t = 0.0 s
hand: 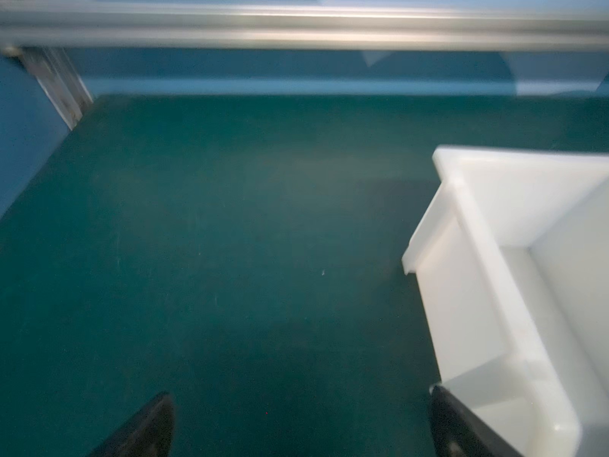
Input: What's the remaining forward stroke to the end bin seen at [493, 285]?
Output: 0.8 inches
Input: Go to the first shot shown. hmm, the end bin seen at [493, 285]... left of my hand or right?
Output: right
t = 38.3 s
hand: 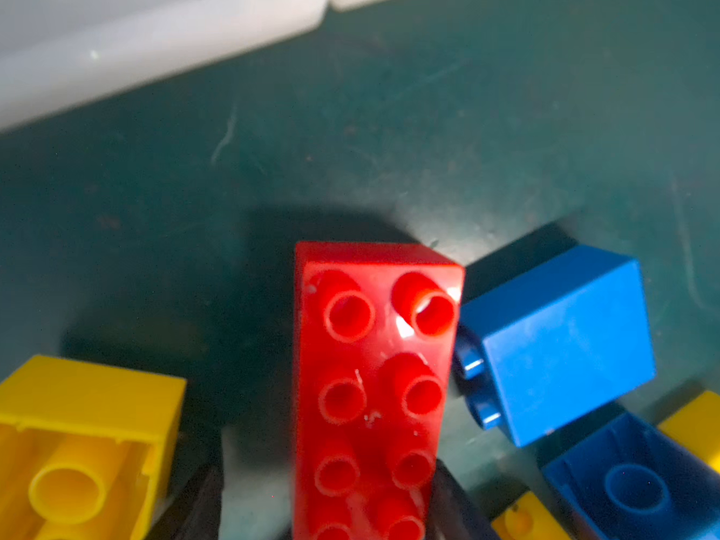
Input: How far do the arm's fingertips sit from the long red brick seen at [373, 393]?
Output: 1.4 inches
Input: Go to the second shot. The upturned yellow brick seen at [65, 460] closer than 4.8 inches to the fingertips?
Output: yes
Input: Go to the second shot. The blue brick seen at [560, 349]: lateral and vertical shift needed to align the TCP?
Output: 2.2 inches right and 1.3 inches up
